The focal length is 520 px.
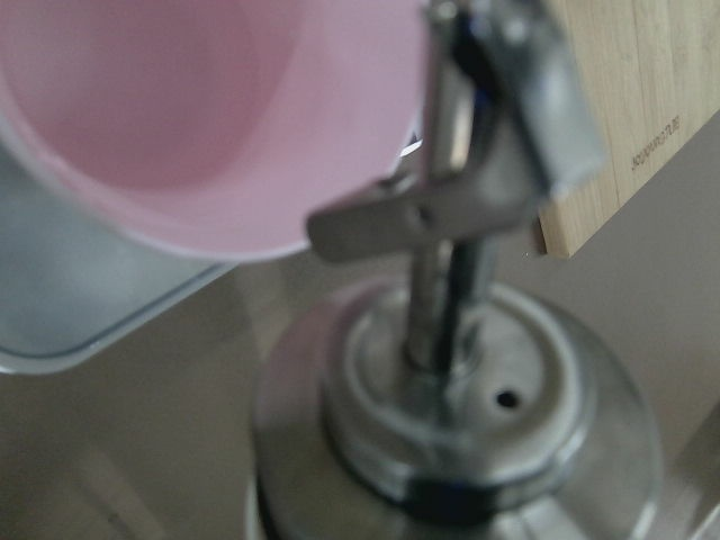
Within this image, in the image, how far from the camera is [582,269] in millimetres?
385

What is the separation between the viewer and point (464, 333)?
0.110 m

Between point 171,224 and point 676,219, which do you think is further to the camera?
point 676,219

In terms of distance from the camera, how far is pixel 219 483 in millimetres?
238

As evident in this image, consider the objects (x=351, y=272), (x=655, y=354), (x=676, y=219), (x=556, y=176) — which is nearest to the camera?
(x=556, y=176)

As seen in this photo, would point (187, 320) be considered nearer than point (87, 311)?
No

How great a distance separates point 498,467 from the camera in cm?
10.1

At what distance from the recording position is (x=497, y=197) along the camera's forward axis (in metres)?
0.081

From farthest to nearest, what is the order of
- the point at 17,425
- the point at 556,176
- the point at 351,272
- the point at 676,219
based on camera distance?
the point at 676,219
the point at 351,272
the point at 17,425
the point at 556,176

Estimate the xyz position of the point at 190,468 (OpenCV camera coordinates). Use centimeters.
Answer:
(-7.5, 8.8, 22.8)

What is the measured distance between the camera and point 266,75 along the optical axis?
0.132 metres

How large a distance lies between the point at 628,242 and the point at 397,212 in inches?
15.38

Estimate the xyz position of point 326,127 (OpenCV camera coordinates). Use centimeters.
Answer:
(-0.8, -3.1, 11.5)

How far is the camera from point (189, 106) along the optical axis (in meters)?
0.144

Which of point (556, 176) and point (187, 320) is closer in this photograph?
point (556, 176)

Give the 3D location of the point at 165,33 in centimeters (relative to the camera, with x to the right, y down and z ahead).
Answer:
(-5.3, -6.4, 14.2)

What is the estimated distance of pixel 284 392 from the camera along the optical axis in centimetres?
12.6

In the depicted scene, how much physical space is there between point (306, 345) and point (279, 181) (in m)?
0.043

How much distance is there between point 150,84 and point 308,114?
0.054m

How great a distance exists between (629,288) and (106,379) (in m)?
0.401

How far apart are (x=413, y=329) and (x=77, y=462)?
0.522 ft

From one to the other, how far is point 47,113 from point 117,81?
0.064 ft

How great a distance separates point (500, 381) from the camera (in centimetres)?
11.7
